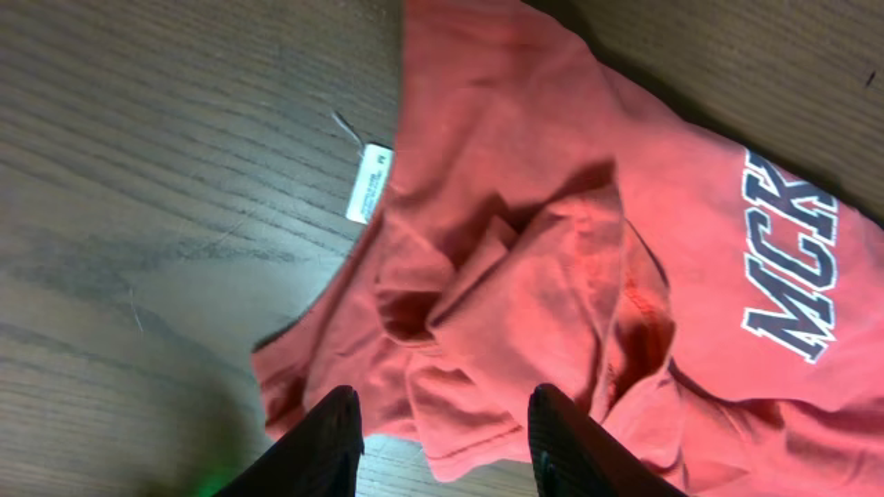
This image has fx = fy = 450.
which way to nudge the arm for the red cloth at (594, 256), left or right right
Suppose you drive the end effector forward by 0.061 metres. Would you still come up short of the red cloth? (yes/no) yes
